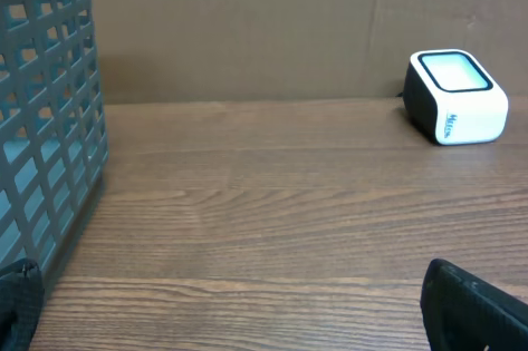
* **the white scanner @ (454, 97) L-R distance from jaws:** right 0.275 meters
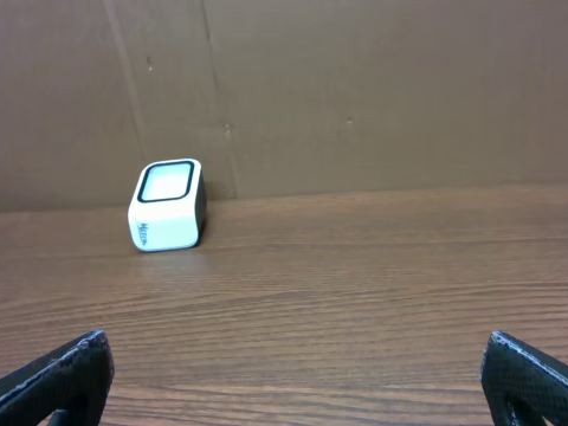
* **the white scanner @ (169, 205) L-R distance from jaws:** left 0.165 meters
